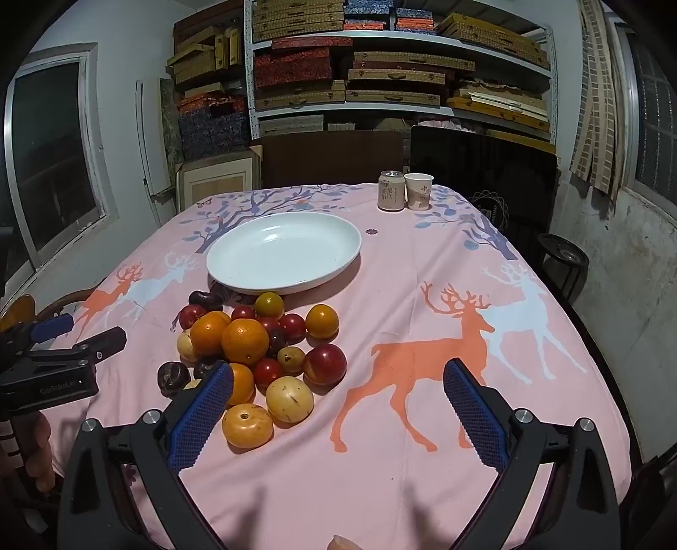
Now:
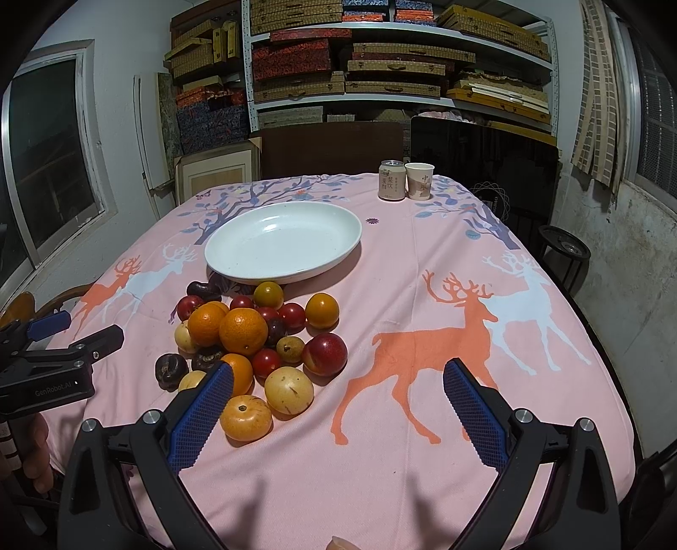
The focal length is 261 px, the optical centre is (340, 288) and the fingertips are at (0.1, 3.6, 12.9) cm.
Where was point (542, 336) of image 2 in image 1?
[538, 346]
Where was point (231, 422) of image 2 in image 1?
[234, 430]
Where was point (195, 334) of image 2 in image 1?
[197, 343]
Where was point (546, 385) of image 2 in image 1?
[543, 393]
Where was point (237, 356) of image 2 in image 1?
[239, 365]
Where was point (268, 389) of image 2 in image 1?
[270, 398]
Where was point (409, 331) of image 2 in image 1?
[408, 341]
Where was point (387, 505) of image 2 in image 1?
[385, 511]
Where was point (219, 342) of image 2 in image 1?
[221, 351]
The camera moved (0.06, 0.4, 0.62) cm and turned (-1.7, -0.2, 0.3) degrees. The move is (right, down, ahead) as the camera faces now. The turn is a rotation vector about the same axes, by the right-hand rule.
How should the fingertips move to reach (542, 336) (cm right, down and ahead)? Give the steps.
Match in image 1: (538, 346)
Lens distortion: too large to triangulate
Estimated depth ≈ 23.9 cm
Right of the camera ≈ 24.1 cm
Down from the camera ≈ 5.8 cm
From the fingertips = (right, down, depth) - fingertips = (24.1, 5.8, 23.9) - (0.1, 3.6, 12.9) = (24.0, 2.2, 11.0) cm
Would the fingertips close on that exact spot? no
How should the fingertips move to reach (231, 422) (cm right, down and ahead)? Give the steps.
Match in image 1: (234, 430)
Lens distortion: too large to triangulate
Estimated depth ≈ 17.4 cm
Right of the camera ≈ -8.6 cm
Down from the camera ≈ 10.7 cm
From the fingertips = (right, down, depth) - fingertips = (-8.6, 10.7, 17.4) - (0.1, 3.6, 12.9) = (-8.7, 7.1, 4.5) cm
Would the fingertips close on that exact spot? no
